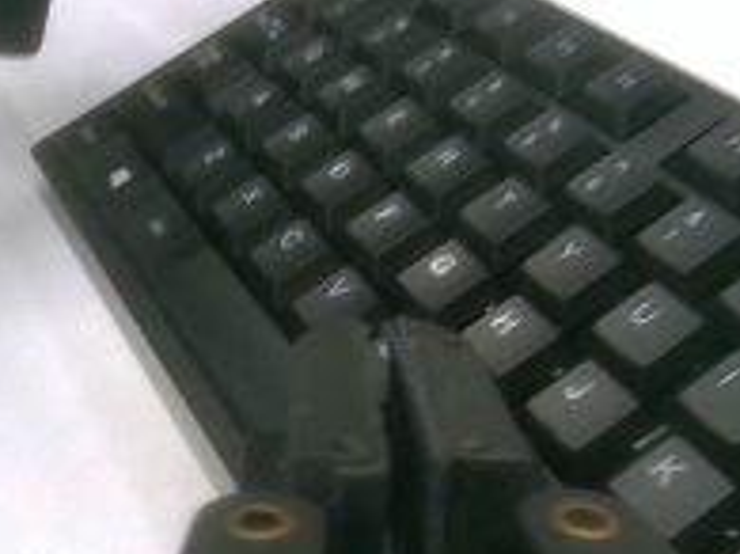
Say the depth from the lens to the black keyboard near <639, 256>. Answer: It's about 15.8 cm away.
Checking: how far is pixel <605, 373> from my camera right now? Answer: Approximately 14.1 cm.
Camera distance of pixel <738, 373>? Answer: That's 13.6 cm.
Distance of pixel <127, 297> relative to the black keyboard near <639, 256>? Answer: About 10.9 cm.
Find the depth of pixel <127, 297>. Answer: 18.5 cm.
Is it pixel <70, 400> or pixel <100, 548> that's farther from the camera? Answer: The more distant is pixel <70, 400>.
